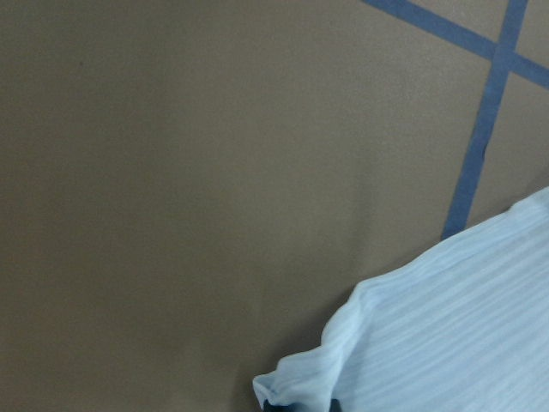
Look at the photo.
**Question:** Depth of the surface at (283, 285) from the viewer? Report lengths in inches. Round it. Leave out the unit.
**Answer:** 6

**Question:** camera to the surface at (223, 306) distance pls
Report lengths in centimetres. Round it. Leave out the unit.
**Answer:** 16

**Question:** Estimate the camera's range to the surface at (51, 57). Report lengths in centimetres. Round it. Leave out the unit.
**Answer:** 15

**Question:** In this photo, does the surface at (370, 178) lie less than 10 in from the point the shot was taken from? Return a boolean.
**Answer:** true

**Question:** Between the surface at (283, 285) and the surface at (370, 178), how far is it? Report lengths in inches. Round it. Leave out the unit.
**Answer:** 2

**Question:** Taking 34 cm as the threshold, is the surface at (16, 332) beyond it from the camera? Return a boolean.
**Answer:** false

